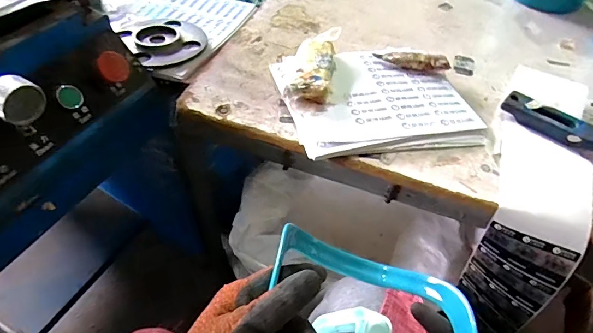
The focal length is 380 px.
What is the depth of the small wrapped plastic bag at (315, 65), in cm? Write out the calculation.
Opposite edges: (332, 27), (320, 105)
Actual size ≈ 11.8 cm
Size in the image = sqrt((332 - 320)^2 + (105 - 27)^2) = 79 px
Distance from the camera = focal length * actual size / size in the image = 380 * 11.8 / 79 = 56.8 cm
